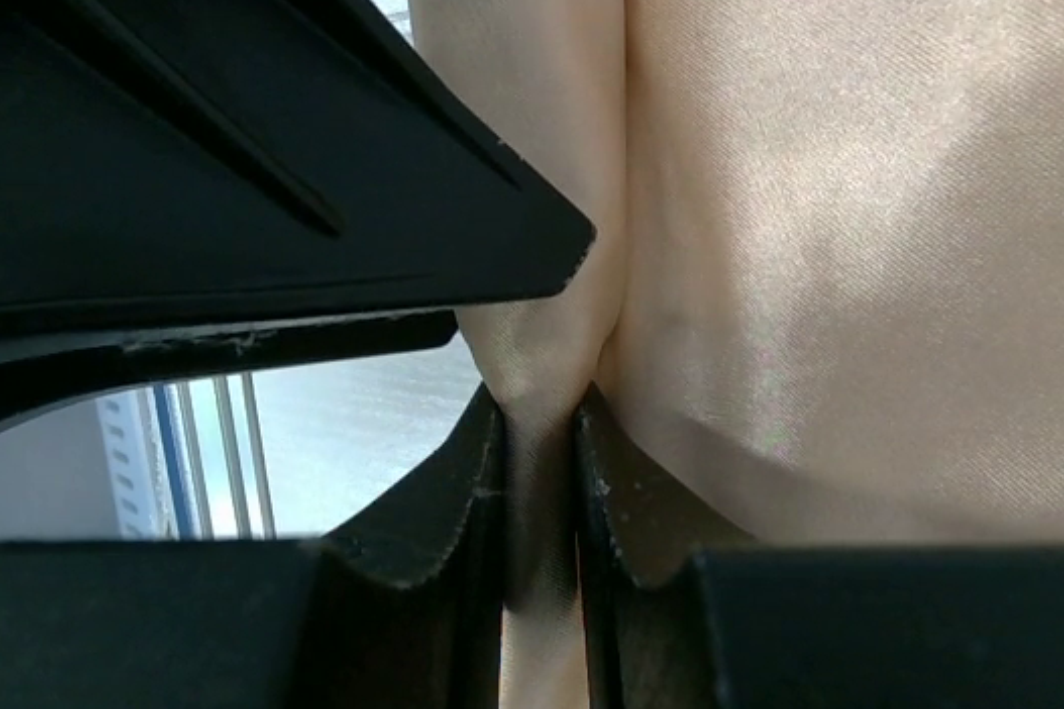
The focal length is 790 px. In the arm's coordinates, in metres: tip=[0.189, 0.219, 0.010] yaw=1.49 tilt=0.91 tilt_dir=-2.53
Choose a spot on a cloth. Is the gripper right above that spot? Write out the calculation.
Cloth: at (859, 73)
Where the gripper would land: (569, 396)
Error right in the picture: about 0.053 m
Error up in the picture: about 0.059 m
Picture right, in the arm's axes = (cos(yaw), sin(yaw)) = (cos(1.49), sin(1.49)) = (0.081, 0.997)
Picture up, in the arm's axes = (-sin(yaw), cos(yaw)) = (-0.997, 0.081)
Move = error right * picture right + error up * picture up = 0.053 * (0.081, 0.997) + 0.059 * (-0.997, 0.081) = (-0.055, 0.058) m
Goal = tip + move = (0.189, 0.219) + (-0.055, 0.058) = (0.134, 0.277) m
Distance to move = sqrt((-0.055)^2 + 0.058^2) = 0.080 m
Lined up (within 0.02 m)? 0.080 >= 0.02, so no
